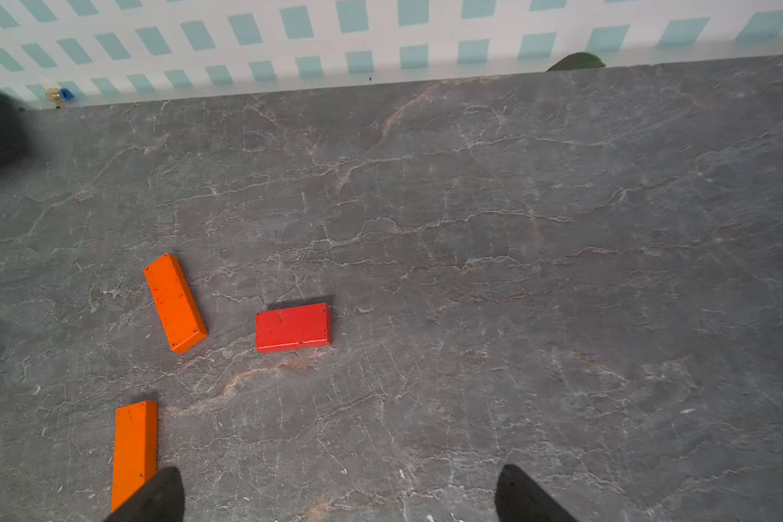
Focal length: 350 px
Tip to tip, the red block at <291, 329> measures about 6.3 centimeters.
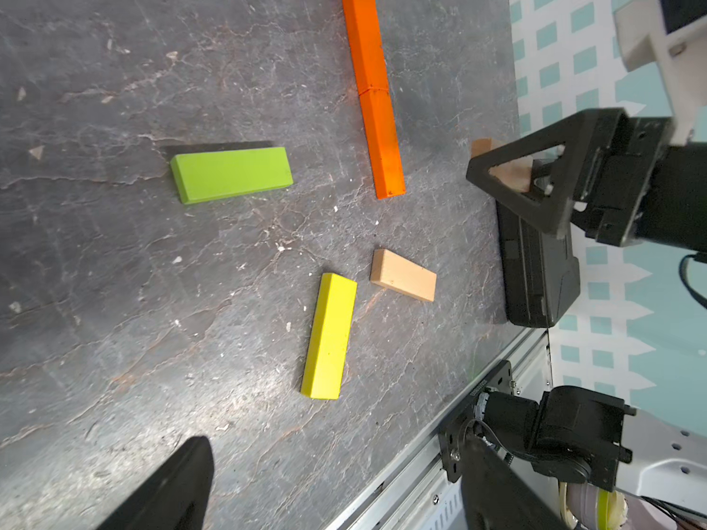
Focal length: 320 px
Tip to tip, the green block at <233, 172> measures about 7.5 centimeters.
